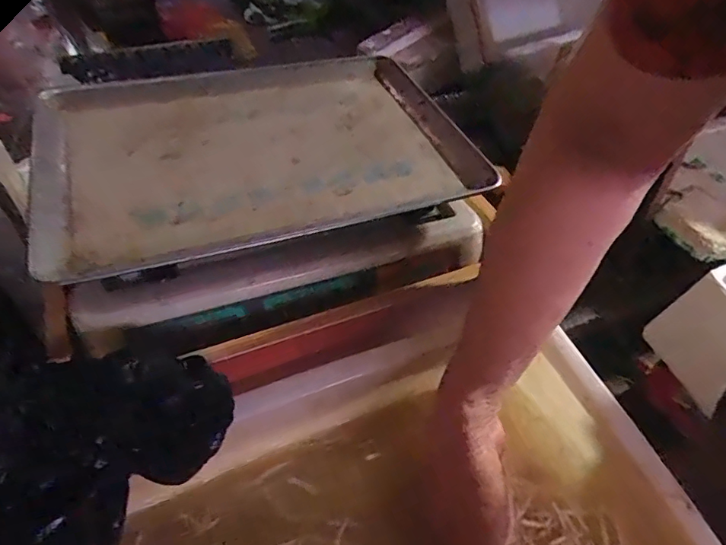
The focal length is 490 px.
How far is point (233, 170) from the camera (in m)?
0.399
